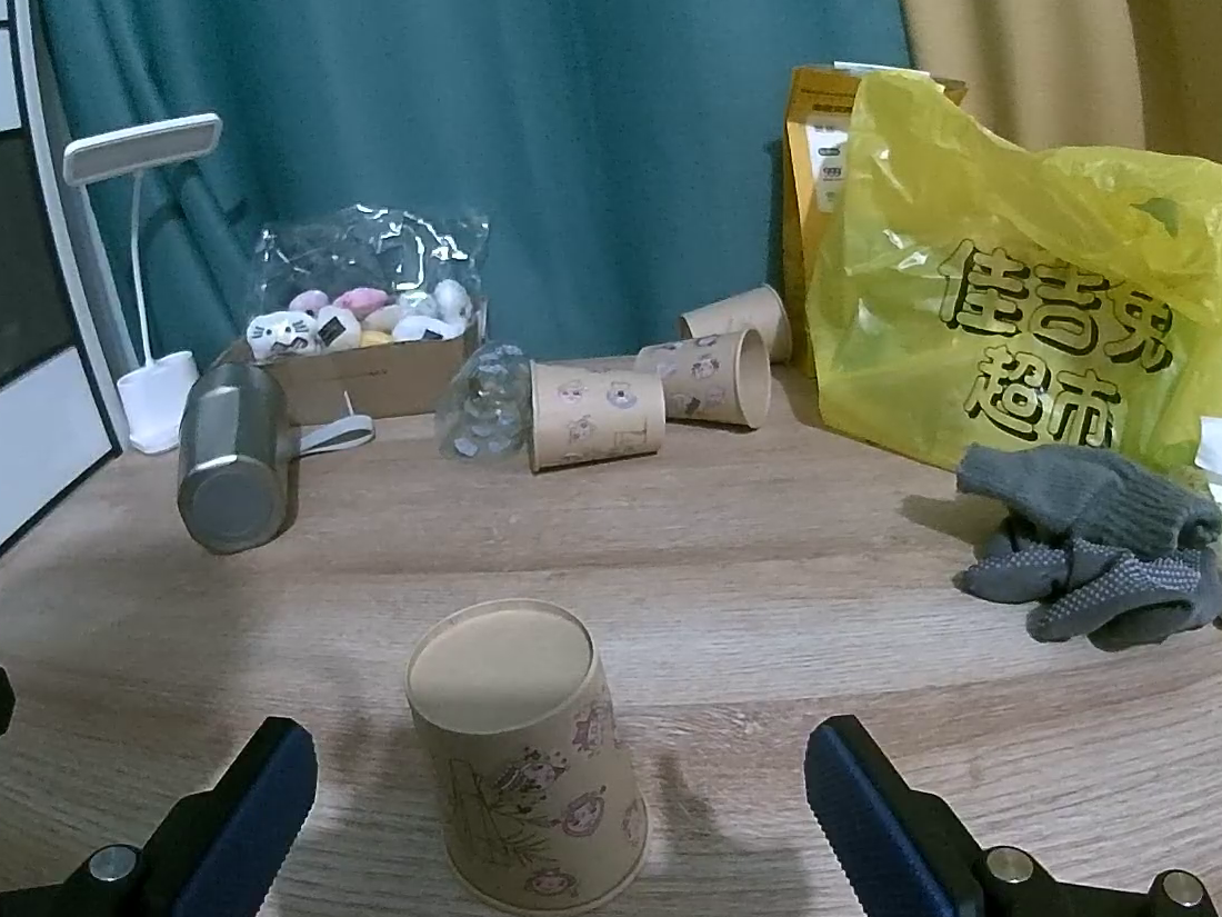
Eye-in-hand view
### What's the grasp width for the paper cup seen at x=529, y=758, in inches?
Roughly 2.0 in.

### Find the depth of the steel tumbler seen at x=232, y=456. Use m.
0.375 m from the camera.

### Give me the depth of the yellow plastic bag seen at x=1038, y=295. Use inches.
That's 12.7 in.

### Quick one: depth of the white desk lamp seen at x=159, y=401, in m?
About 0.601 m from the camera.

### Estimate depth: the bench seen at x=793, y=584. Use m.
Approximately 0.314 m.

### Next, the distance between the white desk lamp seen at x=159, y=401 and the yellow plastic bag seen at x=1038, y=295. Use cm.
~74.9 cm

